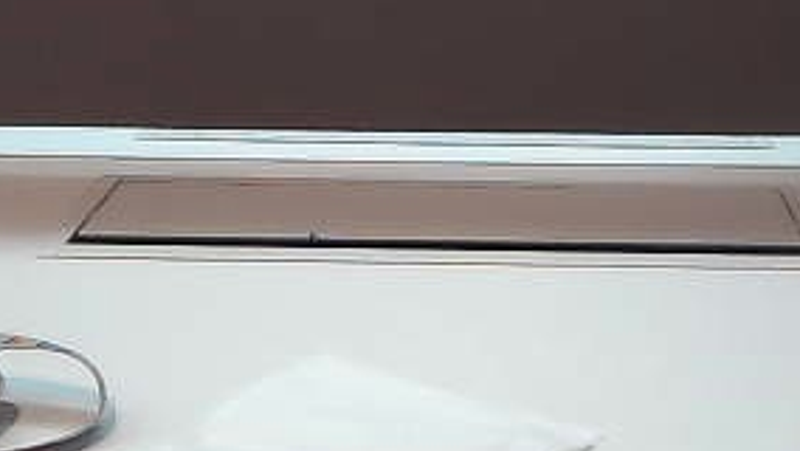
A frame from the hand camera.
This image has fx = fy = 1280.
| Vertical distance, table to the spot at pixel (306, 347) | 0.000 m |
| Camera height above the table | 0.247 m |
